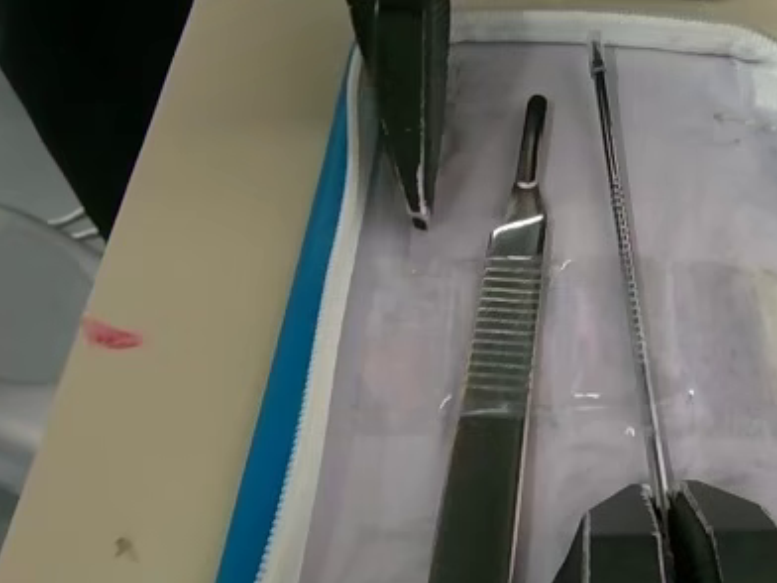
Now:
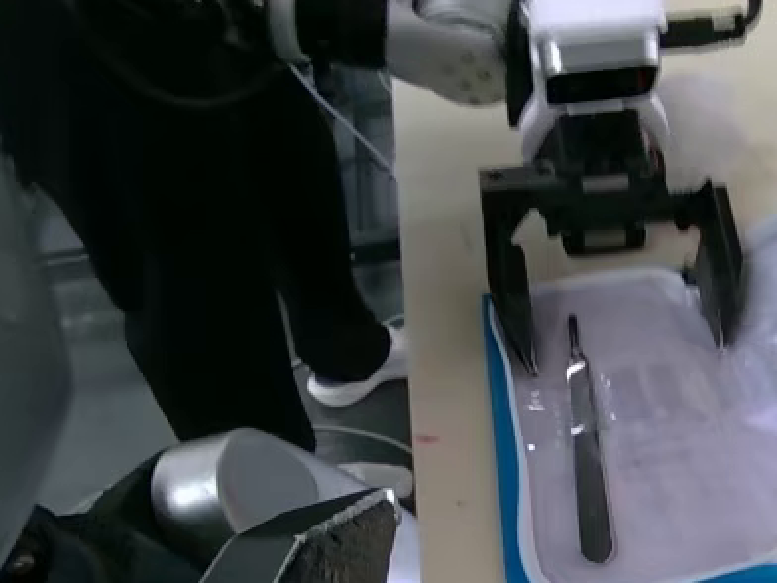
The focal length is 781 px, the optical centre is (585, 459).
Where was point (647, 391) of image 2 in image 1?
[673, 324]
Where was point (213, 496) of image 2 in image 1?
out of view
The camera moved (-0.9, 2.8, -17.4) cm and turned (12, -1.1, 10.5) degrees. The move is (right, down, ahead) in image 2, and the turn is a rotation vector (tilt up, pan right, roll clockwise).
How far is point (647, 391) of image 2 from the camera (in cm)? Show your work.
Same point in image 1: (673, 324)
Lens distortion: small
Without the rotation = (673, 324) rotated by (-12, 1.1, -10.5) degrees = (676, 473)
Shift in y = 473 − 391 = 82 px
Pixels from centre = 473 − 459 = 14 px
Depth = (focal length × move down − pixels from centre × move ahead) ÷ shift = (781 × 2.8 − 14 × (-17.4)) ÷ 82 = (2186.8 − (-243.6)) ÷ 82 = 2430.4 ÷ 82 = 29.6 cm
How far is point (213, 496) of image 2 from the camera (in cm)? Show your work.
Same point in image 1: out of view, so can't triangulate
Estimated depth ≈ 39.6 cm
